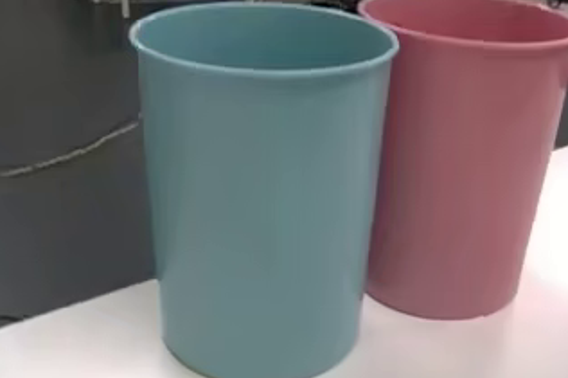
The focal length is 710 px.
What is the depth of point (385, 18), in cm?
56.2
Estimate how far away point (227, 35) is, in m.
0.50
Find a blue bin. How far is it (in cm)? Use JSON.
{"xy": [263, 159], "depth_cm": 39.4}
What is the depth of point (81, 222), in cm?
256.2
